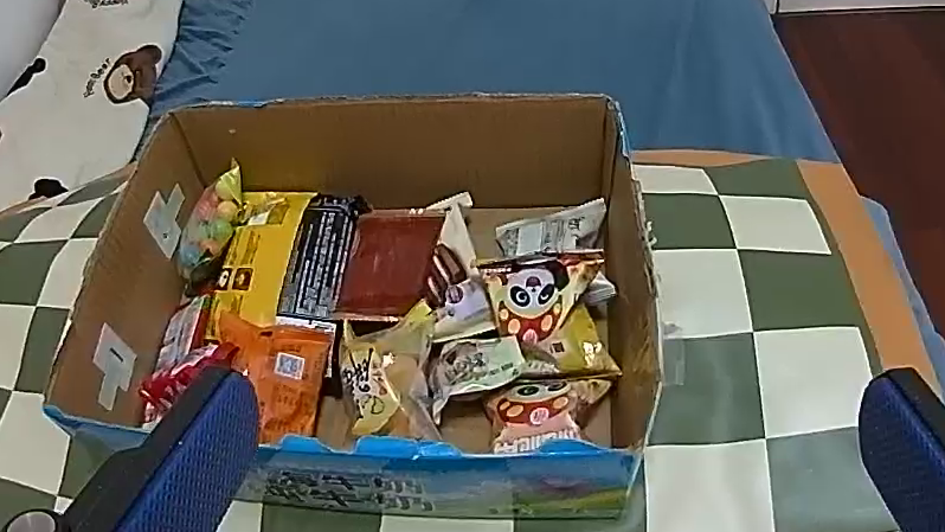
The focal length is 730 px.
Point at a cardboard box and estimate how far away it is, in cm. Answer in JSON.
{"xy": [406, 153], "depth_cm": 51.3}
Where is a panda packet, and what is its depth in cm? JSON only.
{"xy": [532, 292], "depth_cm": 43.7}
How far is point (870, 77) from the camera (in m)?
1.91
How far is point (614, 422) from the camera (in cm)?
42.0
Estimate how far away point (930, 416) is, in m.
0.09
